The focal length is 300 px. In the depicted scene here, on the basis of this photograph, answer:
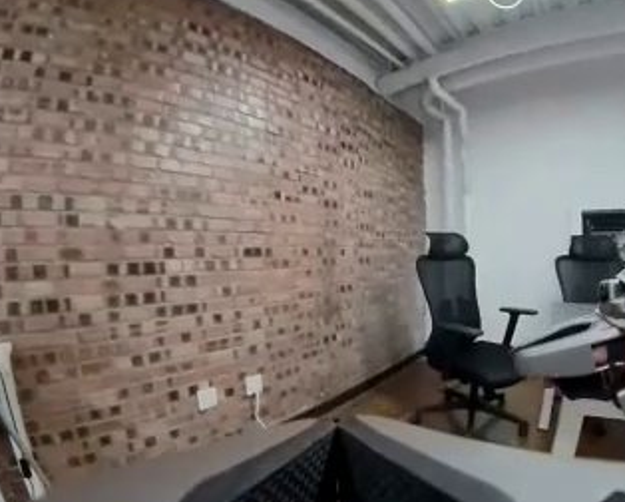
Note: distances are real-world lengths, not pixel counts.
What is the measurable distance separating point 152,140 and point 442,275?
1627 millimetres

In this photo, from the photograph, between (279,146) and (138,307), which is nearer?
(138,307)

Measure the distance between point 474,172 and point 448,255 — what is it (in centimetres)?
105.8

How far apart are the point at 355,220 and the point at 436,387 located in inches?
54.10

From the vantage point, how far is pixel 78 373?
86.3 centimetres

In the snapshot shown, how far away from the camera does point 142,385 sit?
40.15 inches

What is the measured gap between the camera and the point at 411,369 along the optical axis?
237.8 centimetres

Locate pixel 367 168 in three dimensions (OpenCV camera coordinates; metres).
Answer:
(0.387, -0.591, 2.085)

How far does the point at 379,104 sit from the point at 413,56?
1.462 feet

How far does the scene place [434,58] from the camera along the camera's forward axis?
6.178ft

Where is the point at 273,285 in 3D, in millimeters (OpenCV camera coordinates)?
(-195, 174, 1493)

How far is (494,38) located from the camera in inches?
63.66

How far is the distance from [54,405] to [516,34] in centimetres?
306.3

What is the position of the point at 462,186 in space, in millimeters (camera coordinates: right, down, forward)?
(1228, -543, 2292)

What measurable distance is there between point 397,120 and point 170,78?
1.899m

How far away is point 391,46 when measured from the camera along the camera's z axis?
1.985 m

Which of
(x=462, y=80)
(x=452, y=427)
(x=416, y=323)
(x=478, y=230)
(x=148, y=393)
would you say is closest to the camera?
(x=148, y=393)

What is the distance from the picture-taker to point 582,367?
0.184 metres

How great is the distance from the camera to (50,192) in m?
0.831

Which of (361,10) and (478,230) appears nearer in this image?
(361,10)

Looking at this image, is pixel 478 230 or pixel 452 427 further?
pixel 478 230

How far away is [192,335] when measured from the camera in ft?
3.892

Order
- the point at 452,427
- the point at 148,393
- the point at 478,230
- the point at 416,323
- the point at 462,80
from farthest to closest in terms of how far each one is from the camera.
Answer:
the point at 416,323, the point at 478,230, the point at 462,80, the point at 452,427, the point at 148,393
